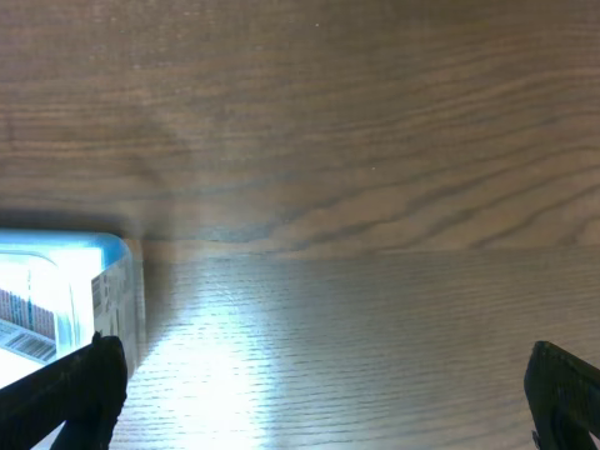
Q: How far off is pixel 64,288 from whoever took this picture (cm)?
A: 25.8
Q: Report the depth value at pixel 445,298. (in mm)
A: 292
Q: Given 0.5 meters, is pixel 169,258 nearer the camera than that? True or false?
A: true
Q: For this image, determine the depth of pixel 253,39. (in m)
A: 0.265
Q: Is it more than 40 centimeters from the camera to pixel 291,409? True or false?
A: false
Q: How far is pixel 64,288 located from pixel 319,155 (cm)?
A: 18.2
